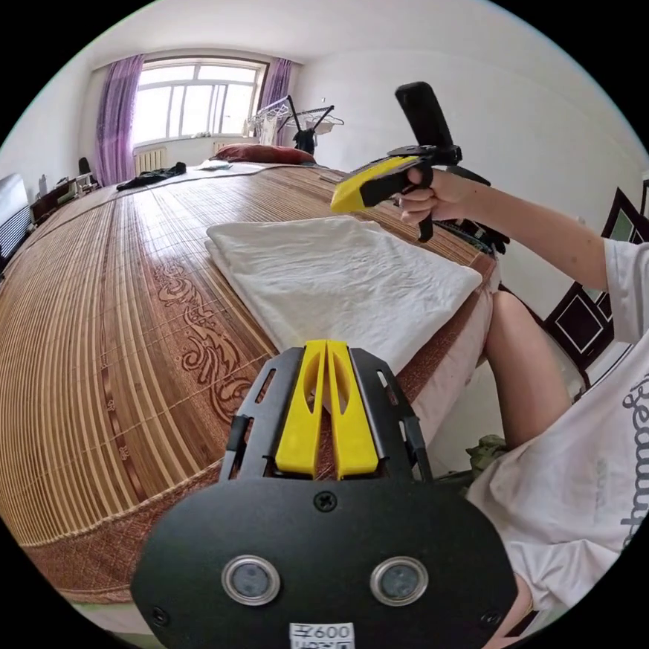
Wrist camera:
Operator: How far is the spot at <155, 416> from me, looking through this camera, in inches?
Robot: 7.1 inches
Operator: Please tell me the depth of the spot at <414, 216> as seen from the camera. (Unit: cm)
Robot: 36.9 centimetres
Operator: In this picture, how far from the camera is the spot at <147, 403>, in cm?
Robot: 18.7 centimetres
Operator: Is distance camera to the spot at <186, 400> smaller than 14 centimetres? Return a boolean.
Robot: false
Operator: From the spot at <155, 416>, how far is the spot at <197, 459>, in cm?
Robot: 7.4 centimetres
